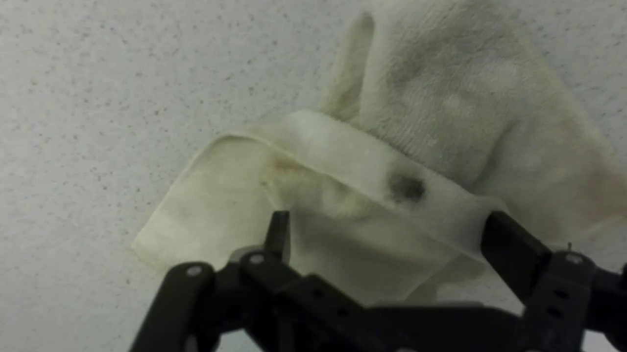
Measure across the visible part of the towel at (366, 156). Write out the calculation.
True size ≈ 25.0 cm
Edge pixels: (140, 231), (567, 91)
Size in the image = √((567 - 140)² + (231 - 91)²) = 449 px
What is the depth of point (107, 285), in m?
0.260
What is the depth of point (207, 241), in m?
0.227
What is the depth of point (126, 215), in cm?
22.8
